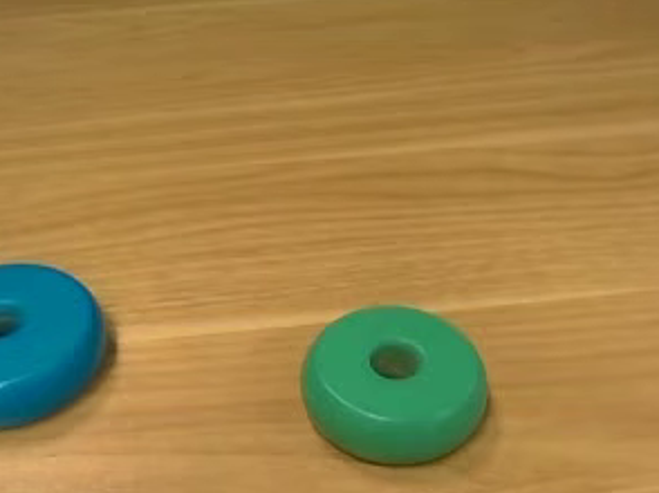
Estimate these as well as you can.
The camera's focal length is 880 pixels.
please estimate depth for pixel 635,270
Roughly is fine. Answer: ~34 centimeters
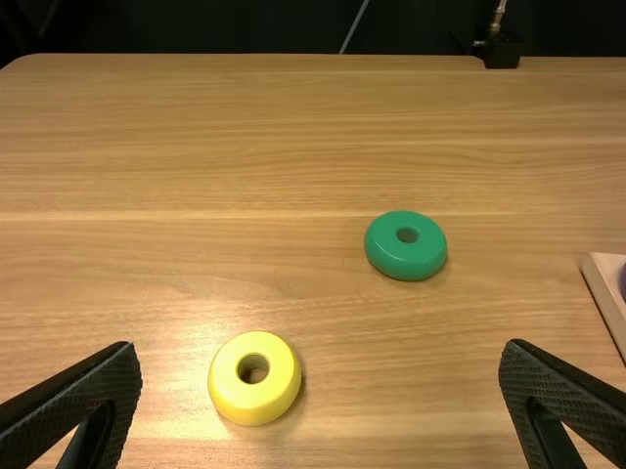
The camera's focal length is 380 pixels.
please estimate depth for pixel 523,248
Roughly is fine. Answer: ~29 centimeters
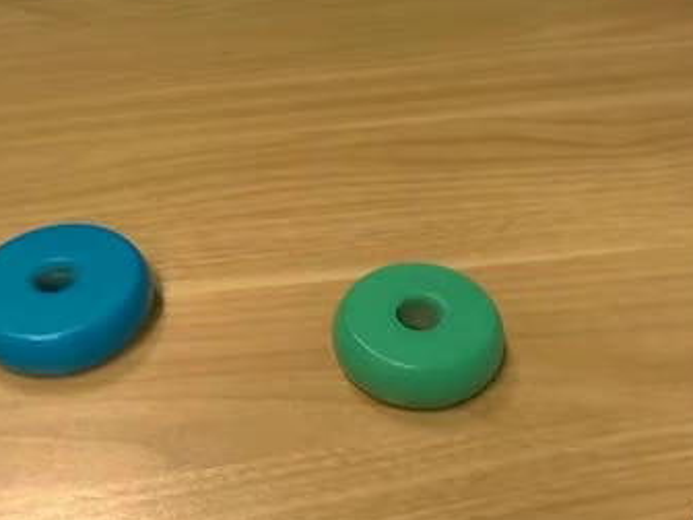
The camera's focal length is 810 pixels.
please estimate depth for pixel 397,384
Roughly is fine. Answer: ~26 centimeters
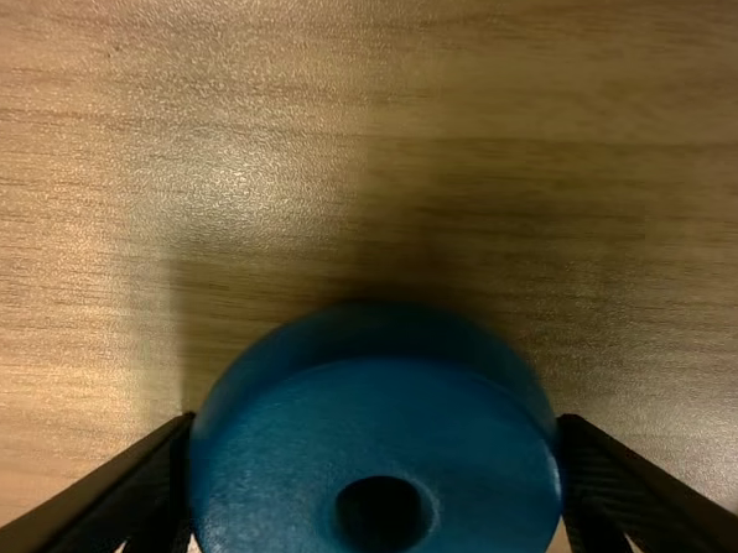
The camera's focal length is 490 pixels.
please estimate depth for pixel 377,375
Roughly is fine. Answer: ~7 centimeters
